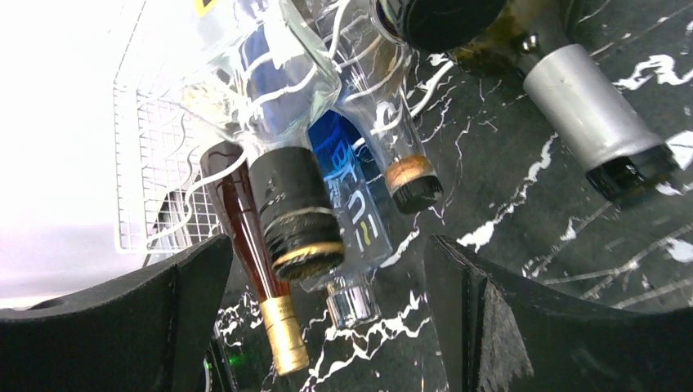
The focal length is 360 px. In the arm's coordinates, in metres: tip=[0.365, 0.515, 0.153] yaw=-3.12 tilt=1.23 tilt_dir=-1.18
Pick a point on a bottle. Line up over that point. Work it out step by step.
Bottle: at (498, 36)
Where the gripper would land: (328, 241)
Error right in the image: about 0.056 m
Error up in the image: about 0.103 m
Image right, in the arm's axes = (cos(yaw), sin(yaw)) = (cos(-3.12), sin(-3.12)) = (-1.000, -0.022)
Image up, in the arm's axes = (-sin(yaw), cos(yaw)) = (0.022, -1.000)
Move = error right * image right + error up * image up = 0.056 * (-1.000, -0.022) + 0.103 * (0.022, -1.000) = (-0.054, -0.104) m
Goal = tip + move = (0.365, 0.515) + (-0.054, -0.104) = (0.311, 0.411) m
Length of the move = sqrt((-0.054)^2 + (-0.104)^2) = 0.117 m
Lined up before the move (within 0.02 m)? 0.117 >= 0.02, so no
